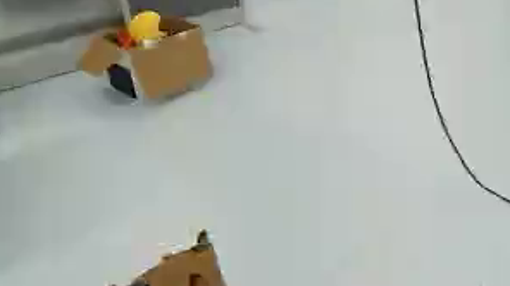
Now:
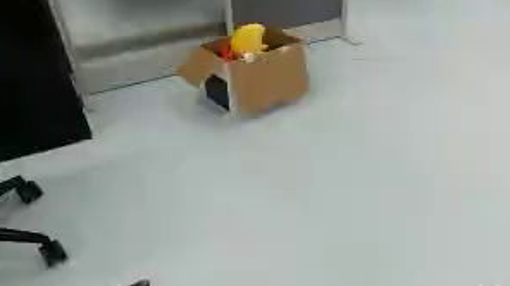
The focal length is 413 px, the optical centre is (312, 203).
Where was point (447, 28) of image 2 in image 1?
[340, 9]
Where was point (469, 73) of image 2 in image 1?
[361, 47]
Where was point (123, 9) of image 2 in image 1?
[11, 7]
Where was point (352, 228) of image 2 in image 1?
[261, 187]
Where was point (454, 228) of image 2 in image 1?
[350, 176]
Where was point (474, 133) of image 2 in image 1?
[366, 98]
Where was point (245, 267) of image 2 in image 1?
[165, 231]
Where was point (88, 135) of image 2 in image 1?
out of view
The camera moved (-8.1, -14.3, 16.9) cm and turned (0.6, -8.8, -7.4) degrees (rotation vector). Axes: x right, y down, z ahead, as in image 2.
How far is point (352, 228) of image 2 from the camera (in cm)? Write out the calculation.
In image 1: (261, 187)
Lens distortion: small
With the camera's turn undone = (261, 187) rotated by (-0.6, 8.8, 7.4) degrees = (327, 189)
Parallax in y = 189 − 228 = -39 px
Pixels from centre = 189 − 203 = -14 px
Depth = (focal length × move down − pixels from centre × move ahead) / parallax = (413 × (-14.3) − (-14) × 16.9) / (-39) = (-5905.9 − (-236.6)) / (-39) = -5669.3 / (-39) = 145.4 cm
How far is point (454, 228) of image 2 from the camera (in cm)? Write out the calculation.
In image 1: (350, 176)
Lens distortion: small
With the camera's turn undone = (350, 176) rotated by (-0.6, 8.8, 7.4) degrees = (418, 189)
Parallax in y = 189 − 228 = -39 px
Pixels from centre = 189 − 203 = -14 px
Depth = (focal length × move down − pixels from centre × move ahead) / parallax = (413 × (-14.3) − (-14) × 16.9) / (-39) = (-5905.9 − (-236.6)) / (-39) = -5669.3 / (-39) = 145.4 cm
